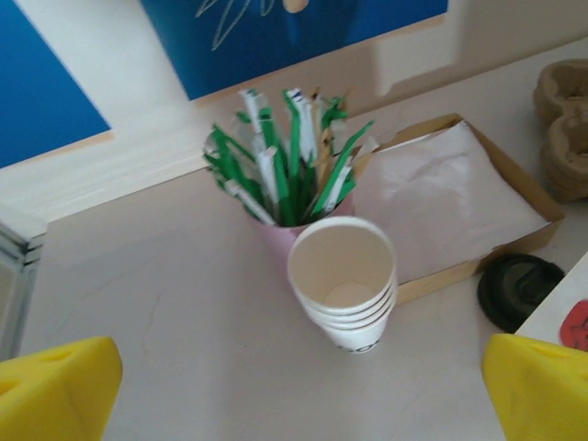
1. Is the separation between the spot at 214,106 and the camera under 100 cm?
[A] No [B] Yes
[B] Yes
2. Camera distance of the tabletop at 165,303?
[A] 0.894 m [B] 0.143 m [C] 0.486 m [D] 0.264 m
[C] 0.486 m
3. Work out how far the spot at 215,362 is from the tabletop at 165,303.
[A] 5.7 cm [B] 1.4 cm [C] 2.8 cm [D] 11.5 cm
[D] 11.5 cm
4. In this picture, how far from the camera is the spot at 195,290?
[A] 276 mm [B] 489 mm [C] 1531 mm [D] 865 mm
[B] 489 mm
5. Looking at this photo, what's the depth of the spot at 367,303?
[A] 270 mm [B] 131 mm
[A] 270 mm
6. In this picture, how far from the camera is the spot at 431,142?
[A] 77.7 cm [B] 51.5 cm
[B] 51.5 cm
